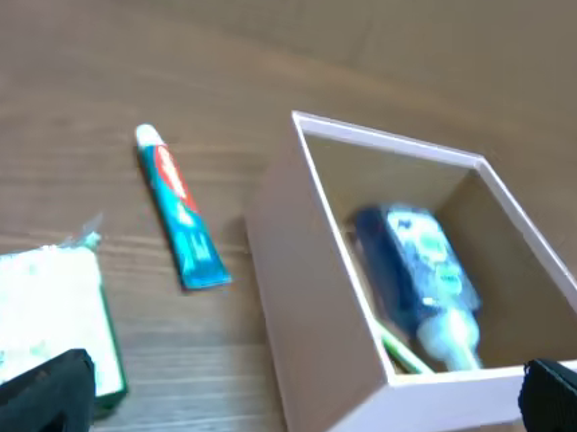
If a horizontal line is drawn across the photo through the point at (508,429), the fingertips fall above it.
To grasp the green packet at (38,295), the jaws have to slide left.
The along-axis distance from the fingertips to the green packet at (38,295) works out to 4.0 in.
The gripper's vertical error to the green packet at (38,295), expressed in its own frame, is 2.2 in down.
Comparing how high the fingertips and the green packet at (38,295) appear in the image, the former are lower.
